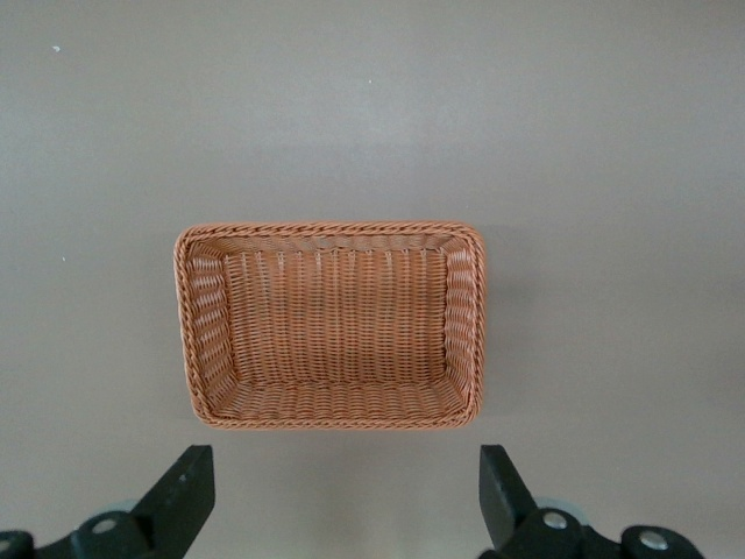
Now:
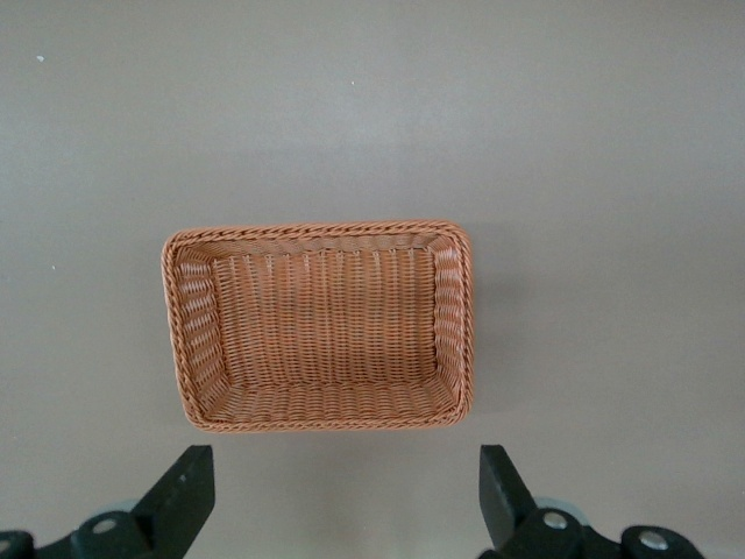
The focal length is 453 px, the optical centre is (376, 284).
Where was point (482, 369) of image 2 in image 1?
[491, 372]
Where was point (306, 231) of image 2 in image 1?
[320, 229]
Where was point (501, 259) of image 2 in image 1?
[513, 262]
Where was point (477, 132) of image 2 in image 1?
[493, 134]
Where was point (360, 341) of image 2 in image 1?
[369, 341]
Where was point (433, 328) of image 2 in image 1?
[443, 330]
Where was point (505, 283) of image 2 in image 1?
[517, 286]
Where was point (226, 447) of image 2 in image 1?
[232, 444]
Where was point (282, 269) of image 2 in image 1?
[293, 267]
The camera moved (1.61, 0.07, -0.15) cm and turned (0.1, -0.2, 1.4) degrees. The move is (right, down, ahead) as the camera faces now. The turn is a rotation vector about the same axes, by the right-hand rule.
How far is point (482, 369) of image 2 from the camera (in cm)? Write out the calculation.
In image 1: (491, 372)
Lens distortion: small
With the camera's turn undone = (491, 372) rotated by (-0.1, 0.2, -1.4) degrees = (495, 370)
Shift in x = 495 - 482 = 13 px
Pixels from centre = 495 - 376 = 119 px
Depth = (focal length * move right - pixels from centre * move ahead) / shift = (453 * 1.61 - 119 * (-0.15)) / 13 = (729.33 - (-17.85)) / 13 = 747.18 / 13 = 57.5 cm
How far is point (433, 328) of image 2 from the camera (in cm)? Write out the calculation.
In image 1: (443, 330)
Lens distortion: small
With the camera's turn undone = (443, 330) rotated by (-0.1, 0.2, -1.4) degrees = (446, 329)
Shift in x = 446 - 433 = 13 px
Pixels from centre = 446 - 376 = 70 px
Depth = (focal length * move right - pixels from centre * move ahead) / shift = (453 * 1.61 - 70 * (-0.15)) / 13 = (729.33 - (-10.5)) / 13 = 739.83 / 13 = 56.9 cm
